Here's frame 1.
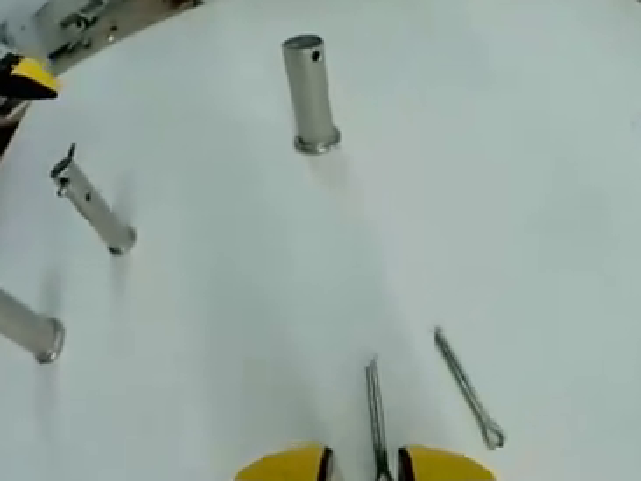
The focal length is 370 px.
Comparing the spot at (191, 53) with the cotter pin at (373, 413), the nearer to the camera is the cotter pin at (373, 413).
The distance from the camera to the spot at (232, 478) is 4 in.
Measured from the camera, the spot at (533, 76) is 9 in away.
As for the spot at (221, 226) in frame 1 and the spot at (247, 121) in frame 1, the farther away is the spot at (247, 121) in frame 1.
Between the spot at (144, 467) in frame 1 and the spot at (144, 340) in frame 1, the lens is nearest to the spot at (144, 467) in frame 1.
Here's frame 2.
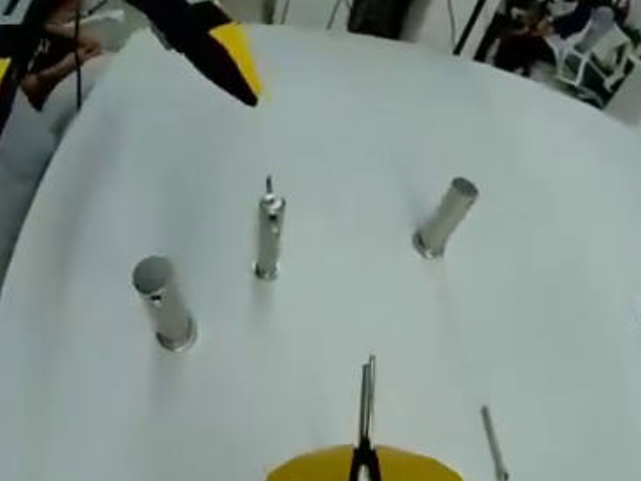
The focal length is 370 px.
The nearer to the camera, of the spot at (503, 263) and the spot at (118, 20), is the spot at (503, 263).
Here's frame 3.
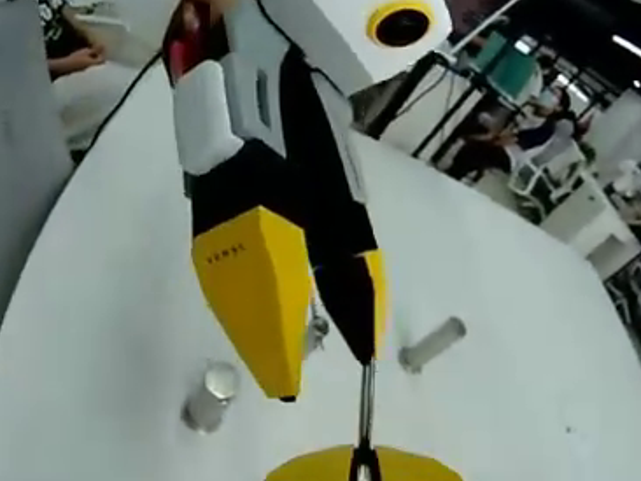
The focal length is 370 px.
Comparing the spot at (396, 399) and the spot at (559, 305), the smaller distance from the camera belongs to the spot at (396, 399).
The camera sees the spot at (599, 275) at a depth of 118 in.
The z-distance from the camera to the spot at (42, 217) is 9 in.
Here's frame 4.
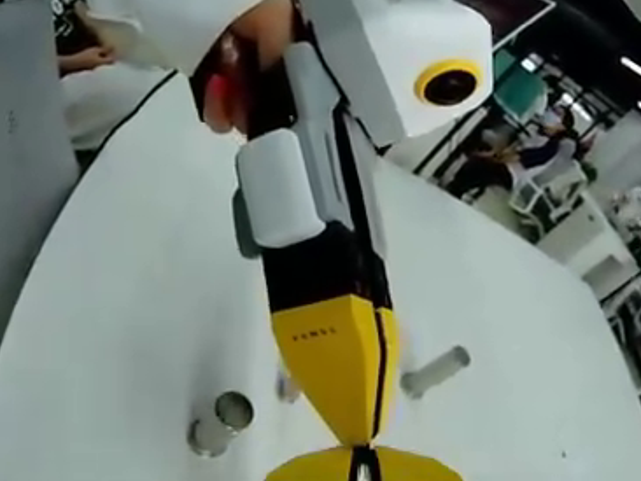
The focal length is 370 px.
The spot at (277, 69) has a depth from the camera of 5 in.
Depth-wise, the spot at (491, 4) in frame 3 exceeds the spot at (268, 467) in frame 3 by 12 in.
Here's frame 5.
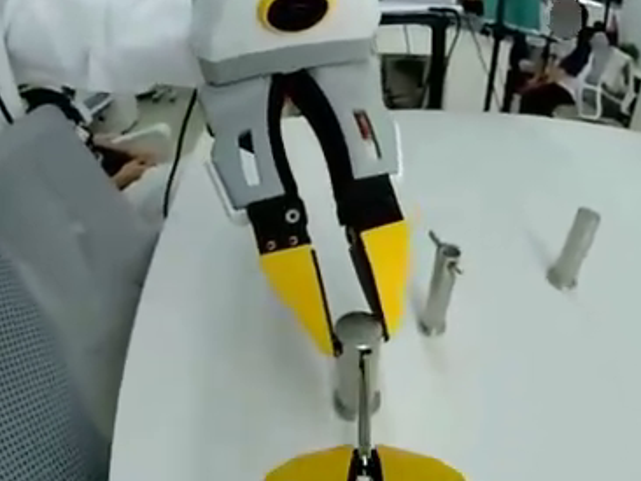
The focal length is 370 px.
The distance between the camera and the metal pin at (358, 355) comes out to 6 in.
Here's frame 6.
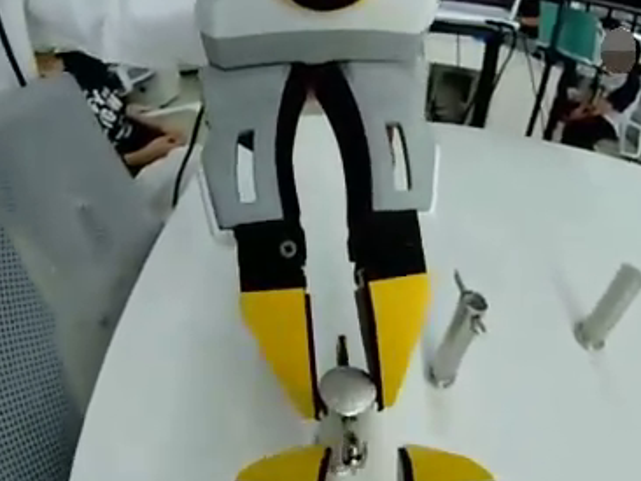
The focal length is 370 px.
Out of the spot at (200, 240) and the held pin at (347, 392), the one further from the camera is the spot at (200, 240).
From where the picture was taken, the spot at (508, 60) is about 66 in away.
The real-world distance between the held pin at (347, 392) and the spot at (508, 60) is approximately 84 in.
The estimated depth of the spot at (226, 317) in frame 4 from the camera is 10 in.
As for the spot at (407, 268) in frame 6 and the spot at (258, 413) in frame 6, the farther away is the spot at (258, 413) in frame 6.
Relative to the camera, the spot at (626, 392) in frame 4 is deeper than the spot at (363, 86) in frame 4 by 18 in.
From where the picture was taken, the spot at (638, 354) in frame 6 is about 7 in away.
